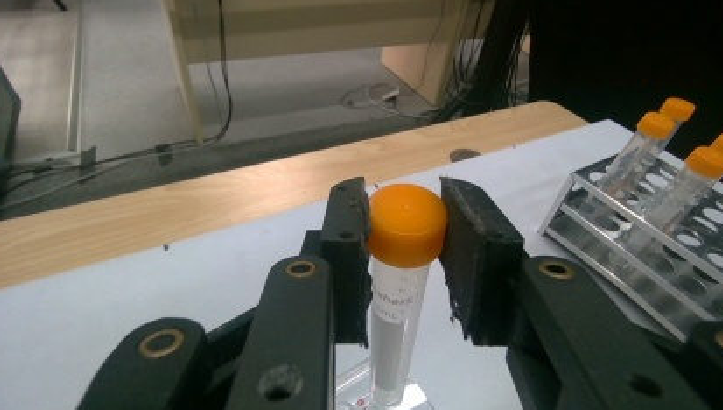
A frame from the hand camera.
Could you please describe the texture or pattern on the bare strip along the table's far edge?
It has a light brown wood-grain look.

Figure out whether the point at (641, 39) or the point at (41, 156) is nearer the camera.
point at (641, 39)

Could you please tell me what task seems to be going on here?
The gripper seems to be picking up or placing a capped plastic tube.

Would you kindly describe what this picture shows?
A black robotic gripper holds a clear tube with an orange cap above a white-covered table, with more orange-capped tubes in a metal rack to the right and a floor with cables in the background.

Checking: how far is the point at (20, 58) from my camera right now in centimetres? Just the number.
198

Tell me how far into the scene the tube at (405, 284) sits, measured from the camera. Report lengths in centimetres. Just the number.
10

